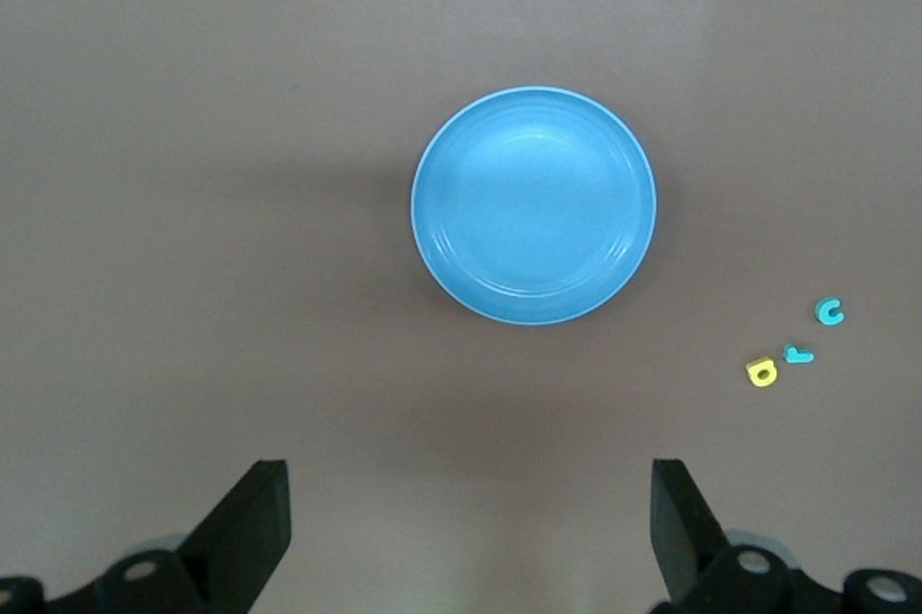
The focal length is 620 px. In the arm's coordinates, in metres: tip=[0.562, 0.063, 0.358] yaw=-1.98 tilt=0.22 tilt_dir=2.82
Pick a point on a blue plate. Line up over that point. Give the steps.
Blue plate: at (532, 193)
Spot straight below the gripper: (488, 183)
Offset right in the image ≈ 0.036 m
Offset up in the image ≈ -0.010 m
Image right, in the arm's axes = (cos(yaw), sin(yaw)) = (cos(-1.98), sin(-1.98)) = (-0.398, -0.917)
Image up, in the arm's axes = (-sin(yaw), cos(yaw)) = (0.917, -0.398)
Move = offset right · image right + offset up · image up = 0.036 · (-0.398, -0.917) + (-0.010) · (0.917, -0.398) = (-0.023, -0.029) m
Goal = tip + move = (0.562, 0.063) + (-0.023, -0.029) = (0.539, 0.034) m
Distance to move = √((-0.023)² + (-0.029)²) = 0.037 m
Already lined up (within 0.02 m)? 0.037 ≥ 0.02, so no
